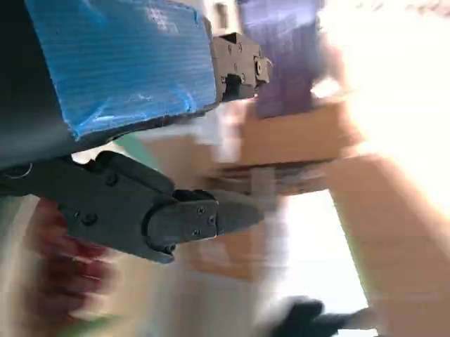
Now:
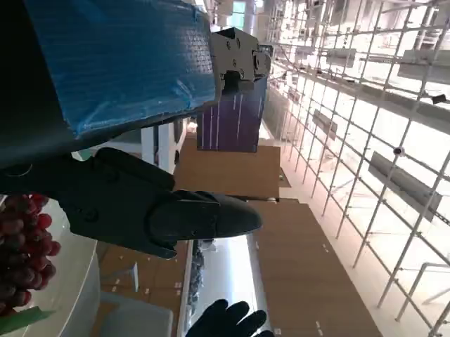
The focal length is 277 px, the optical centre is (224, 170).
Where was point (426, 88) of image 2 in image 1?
out of view
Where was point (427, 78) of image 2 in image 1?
out of view
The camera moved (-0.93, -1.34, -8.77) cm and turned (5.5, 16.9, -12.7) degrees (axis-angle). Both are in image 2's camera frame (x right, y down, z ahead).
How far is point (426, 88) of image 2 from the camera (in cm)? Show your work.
In image 1: out of view, so can't triangulate
Depth by eye ≈ 261.3 cm
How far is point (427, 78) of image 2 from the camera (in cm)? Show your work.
In image 1: out of view, so can't triangulate
Depth by eye ≈ 255.6 cm
